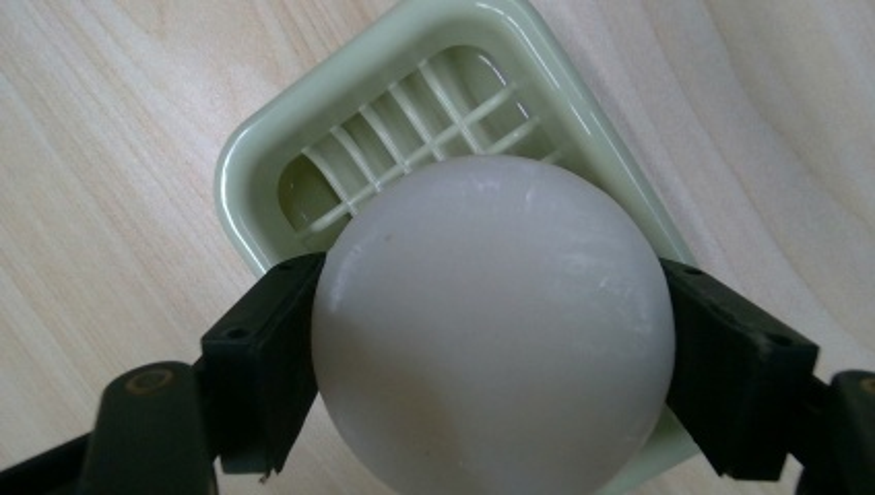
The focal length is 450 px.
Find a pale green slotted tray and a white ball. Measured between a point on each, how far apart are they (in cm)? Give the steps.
Pale green slotted tray: pixel (455, 83), depth ≈ 11.4 cm
White ball: pixel (494, 326), depth ≈ 7.4 cm
Gap across the image ≈ 5.5 cm
Depth gap = 11.4 − 7.4 = 4.0 cm
Straight-line distance = √(gap across the image² + depth gap²) = √(5.5² + 4.0²) = 6.8 cm
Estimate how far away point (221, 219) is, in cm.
10.3
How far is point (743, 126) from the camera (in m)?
0.12
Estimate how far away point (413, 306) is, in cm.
7.4
